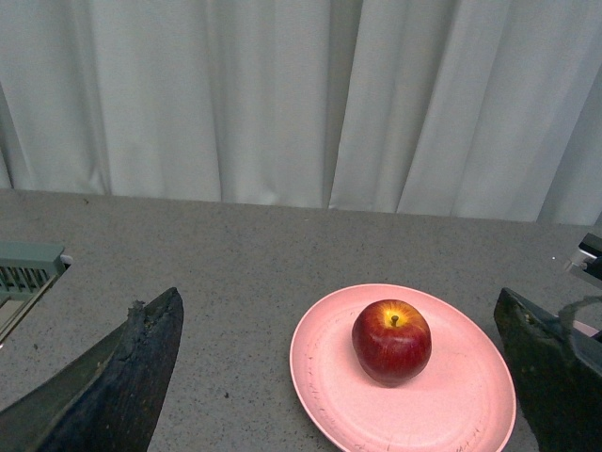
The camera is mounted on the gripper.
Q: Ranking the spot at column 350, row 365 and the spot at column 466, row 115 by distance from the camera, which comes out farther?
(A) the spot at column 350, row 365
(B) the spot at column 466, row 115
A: B
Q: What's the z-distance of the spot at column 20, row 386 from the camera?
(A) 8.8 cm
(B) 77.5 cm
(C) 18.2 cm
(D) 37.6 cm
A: D
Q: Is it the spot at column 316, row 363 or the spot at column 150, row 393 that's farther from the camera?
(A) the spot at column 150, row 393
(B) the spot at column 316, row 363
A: B
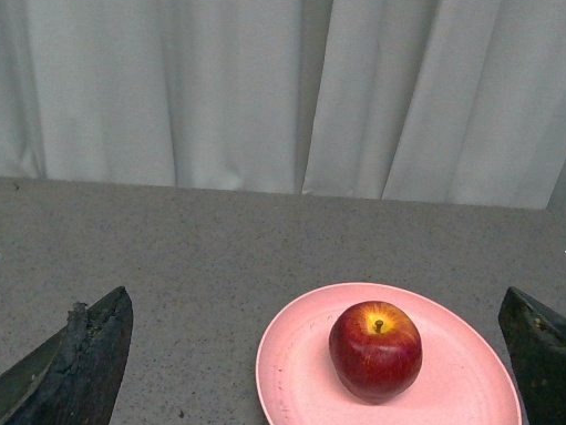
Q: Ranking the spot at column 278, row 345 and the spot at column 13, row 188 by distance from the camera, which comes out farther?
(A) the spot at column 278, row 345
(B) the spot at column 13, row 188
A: B
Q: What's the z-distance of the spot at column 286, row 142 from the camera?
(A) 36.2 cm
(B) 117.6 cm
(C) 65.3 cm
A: C
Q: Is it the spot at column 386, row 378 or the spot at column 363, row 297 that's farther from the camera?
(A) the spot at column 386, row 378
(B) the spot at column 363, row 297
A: B
